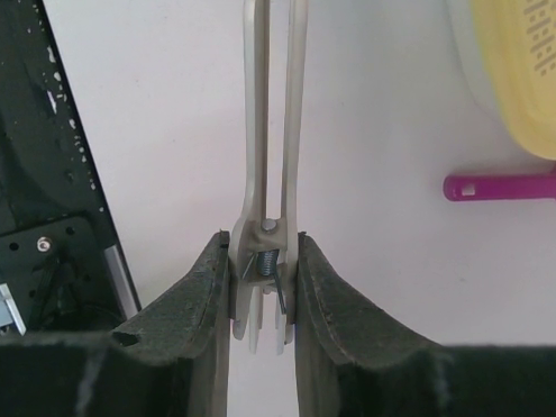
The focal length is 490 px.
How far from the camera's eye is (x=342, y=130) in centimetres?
40.7

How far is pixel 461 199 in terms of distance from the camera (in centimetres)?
44.4

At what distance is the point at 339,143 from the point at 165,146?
0.145 m

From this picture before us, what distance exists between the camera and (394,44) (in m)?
0.397

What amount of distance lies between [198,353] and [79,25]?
12.71 inches

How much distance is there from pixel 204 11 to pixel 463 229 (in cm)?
31.5

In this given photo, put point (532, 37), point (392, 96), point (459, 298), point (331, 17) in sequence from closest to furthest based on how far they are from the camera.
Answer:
point (532, 37) → point (331, 17) → point (392, 96) → point (459, 298)

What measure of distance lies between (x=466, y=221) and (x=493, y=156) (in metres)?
0.067

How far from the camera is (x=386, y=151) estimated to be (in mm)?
426

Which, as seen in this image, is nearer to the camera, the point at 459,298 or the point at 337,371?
the point at 337,371

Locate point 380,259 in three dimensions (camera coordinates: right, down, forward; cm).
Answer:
(9.6, 4.7, 46.0)

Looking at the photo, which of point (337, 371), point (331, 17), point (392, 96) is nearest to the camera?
point (337, 371)

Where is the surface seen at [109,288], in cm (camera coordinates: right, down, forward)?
(-13.1, 6.2, 37.6)

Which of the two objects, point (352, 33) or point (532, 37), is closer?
point (532, 37)

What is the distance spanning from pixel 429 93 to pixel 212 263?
0.359 m

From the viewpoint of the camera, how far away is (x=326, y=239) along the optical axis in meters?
0.436

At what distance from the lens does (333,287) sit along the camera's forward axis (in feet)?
0.332

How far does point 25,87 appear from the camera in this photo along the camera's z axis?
0.324m

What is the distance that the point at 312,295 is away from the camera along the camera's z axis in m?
0.097

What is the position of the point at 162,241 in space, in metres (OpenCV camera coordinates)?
(-0.093, 0.026, 0.390)

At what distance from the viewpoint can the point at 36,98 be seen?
32.9 cm

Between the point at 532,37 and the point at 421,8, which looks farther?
the point at 421,8

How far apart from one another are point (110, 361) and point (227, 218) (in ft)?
1.200
